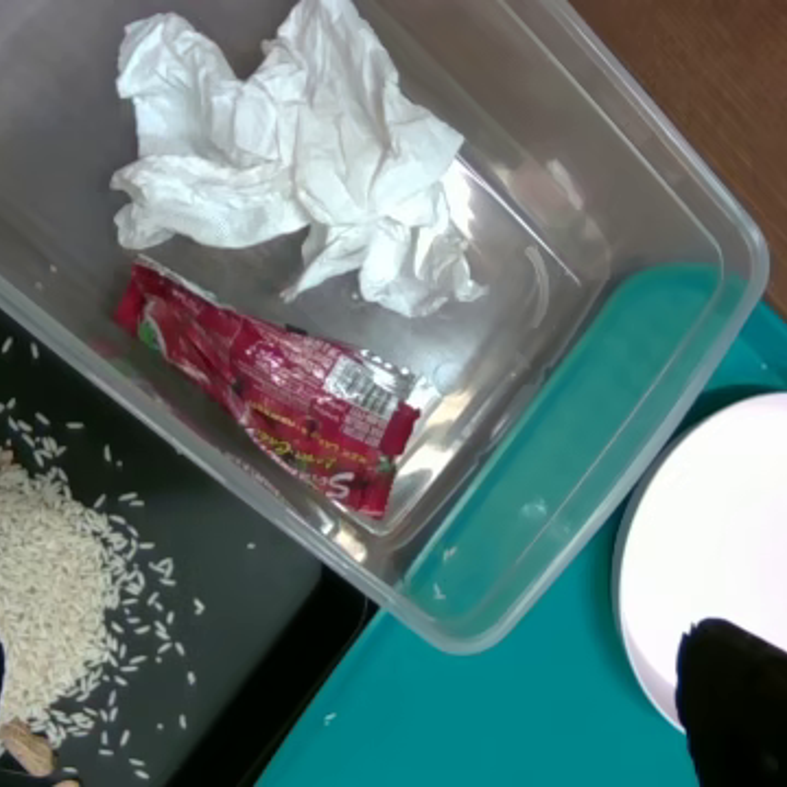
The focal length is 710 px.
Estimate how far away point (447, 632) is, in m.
0.231
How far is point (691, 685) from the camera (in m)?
0.092
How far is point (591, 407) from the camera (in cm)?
31.9
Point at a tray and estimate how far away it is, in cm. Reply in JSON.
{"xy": [547, 720], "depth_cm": 35.8}
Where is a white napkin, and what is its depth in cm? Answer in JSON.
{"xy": [294, 149], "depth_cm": 26.1}
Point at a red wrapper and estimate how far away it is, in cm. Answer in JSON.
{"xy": [313, 401], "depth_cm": 30.5}
